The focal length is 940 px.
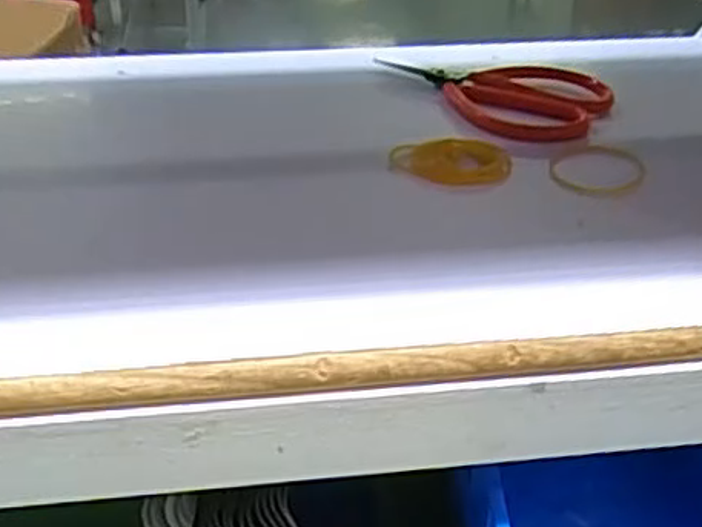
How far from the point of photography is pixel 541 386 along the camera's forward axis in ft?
1.115

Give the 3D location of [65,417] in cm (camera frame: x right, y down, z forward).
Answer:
(-9.6, 5.2, 31.9)

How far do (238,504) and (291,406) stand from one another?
0.129 meters

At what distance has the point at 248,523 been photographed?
443 mm

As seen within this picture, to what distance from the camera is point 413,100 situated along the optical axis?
524 mm

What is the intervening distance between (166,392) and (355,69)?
278mm

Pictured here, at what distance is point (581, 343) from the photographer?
335 millimetres

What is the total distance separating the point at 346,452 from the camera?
13.53 inches

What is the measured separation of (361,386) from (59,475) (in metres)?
0.111

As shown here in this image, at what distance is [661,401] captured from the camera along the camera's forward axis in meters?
0.354

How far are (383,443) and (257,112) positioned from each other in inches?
10.52

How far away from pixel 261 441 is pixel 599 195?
196 mm

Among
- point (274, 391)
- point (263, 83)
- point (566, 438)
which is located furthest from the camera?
point (263, 83)

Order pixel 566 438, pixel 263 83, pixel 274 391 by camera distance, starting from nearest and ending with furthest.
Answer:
pixel 274 391, pixel 566 438, pixel 263 83

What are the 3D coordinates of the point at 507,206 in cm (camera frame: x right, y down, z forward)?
(7.0, -2.5, 42.1)

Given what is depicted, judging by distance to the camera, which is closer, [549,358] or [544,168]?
[549,358]

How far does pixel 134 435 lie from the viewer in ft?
1.071

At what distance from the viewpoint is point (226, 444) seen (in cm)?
33.2

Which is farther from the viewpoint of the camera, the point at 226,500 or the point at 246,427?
the point at 226,500

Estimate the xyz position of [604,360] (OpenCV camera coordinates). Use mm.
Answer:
(92, 35, 338)

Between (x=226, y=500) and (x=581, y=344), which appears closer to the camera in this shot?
(x=581, y=344)

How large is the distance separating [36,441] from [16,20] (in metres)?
1.301

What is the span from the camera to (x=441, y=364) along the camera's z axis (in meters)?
0.328
